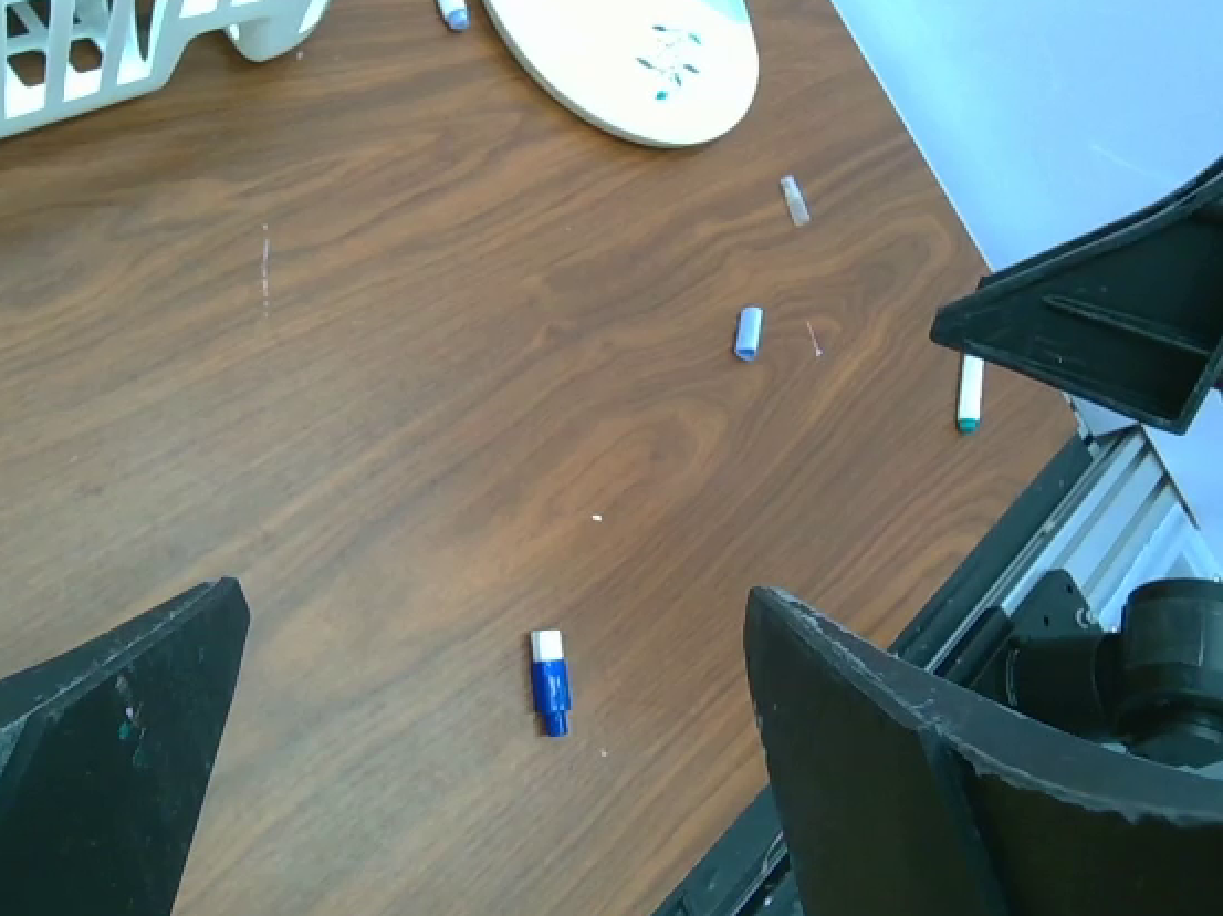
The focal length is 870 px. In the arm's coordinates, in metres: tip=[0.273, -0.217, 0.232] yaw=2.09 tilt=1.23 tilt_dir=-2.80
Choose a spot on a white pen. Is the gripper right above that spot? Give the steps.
White pen: at (452, 9)
Spot straight below the gripper: (258, 694)
Offset right in the picture ~ 0.060 m
Offset up in the picture ~ 0.359 m
Picture right, in the arm's axes = (cos(yaw), sin(yaw)) = (cos(2.09), sin(2.09)) = (-0.496, 0.868)
Picture up, in the arm's axes = (-sin(yaw), cos(yaw)) = (-0.868, -0.496)
Move = offset right * picture right + offset up * picture up = 0.060 * (-0.496, 0.868) + 0.359 * (-0.868, -0.496) = (-0.341, -0.126) m
New position = tip + move = (0.273, -0.217) + (-0.341, -0.126) = (-0.068, -0.343) m
Distance to move = sqrt((-0.341)**2 + (-0.126)**2) = 0.364 m
Lined up (within 0.02 m)? 0.364 >= 0.02, so no
